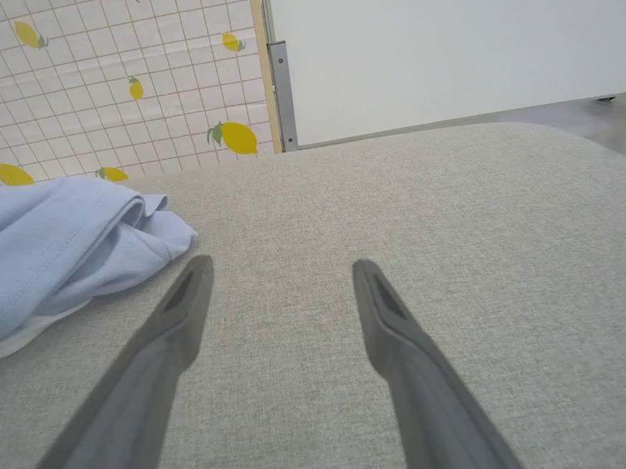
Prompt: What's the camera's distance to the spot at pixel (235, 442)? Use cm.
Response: 14.2 cm

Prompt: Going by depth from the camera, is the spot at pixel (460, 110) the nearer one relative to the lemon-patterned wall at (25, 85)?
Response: Nope

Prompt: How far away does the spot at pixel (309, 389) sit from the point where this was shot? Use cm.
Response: 15.9 cm

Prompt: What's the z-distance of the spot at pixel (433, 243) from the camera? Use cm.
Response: 23.9 cm

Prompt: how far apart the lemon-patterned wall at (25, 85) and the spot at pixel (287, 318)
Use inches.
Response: 35.2 in

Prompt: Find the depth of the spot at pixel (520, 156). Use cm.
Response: 34.1 cm

